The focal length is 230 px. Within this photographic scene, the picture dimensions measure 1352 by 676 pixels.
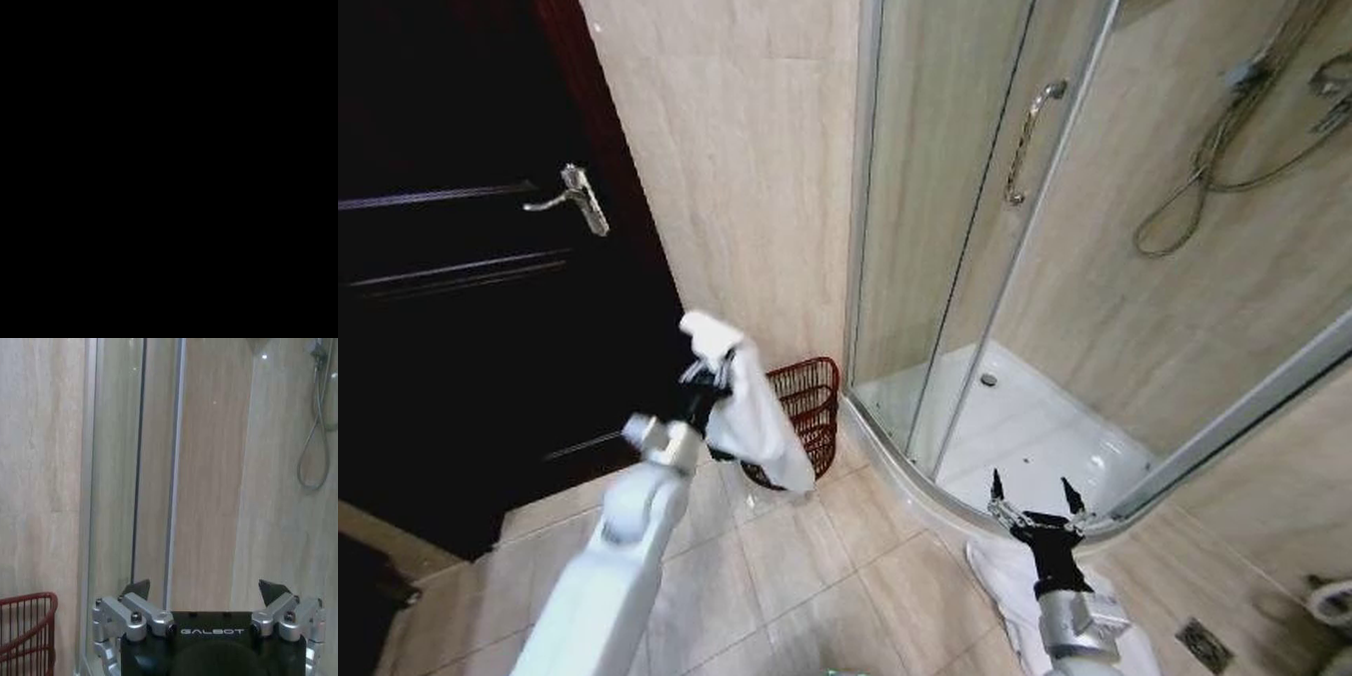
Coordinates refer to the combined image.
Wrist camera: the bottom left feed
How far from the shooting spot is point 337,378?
88.5cm

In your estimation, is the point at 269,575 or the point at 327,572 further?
the point at 269,575

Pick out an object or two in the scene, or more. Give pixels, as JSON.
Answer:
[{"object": "hamper", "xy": [9, 632]}]

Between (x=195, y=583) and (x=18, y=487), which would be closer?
(x=18, y=487)

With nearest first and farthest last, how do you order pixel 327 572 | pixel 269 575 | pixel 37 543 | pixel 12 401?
1. pixel 12 401
2. pixel 37 543
3. pixel 327 572
4. pixel 269 575

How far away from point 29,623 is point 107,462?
1.537 ft

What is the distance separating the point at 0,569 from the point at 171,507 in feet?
1.952

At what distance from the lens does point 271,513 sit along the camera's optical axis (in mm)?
1124

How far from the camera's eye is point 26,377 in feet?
2.402

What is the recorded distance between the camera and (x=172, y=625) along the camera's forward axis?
0.130m

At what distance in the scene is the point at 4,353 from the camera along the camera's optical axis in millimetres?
703

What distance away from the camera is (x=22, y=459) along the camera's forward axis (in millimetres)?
747

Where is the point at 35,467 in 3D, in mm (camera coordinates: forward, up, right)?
(768, 92, -412)

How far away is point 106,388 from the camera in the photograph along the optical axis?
83.5 centimetres

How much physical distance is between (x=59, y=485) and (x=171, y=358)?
52.6 cm

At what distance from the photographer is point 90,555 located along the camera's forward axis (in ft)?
2.808

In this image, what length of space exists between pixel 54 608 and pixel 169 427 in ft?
1.876

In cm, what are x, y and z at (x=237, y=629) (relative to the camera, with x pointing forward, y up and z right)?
(12.9, -5.3, 4.0)
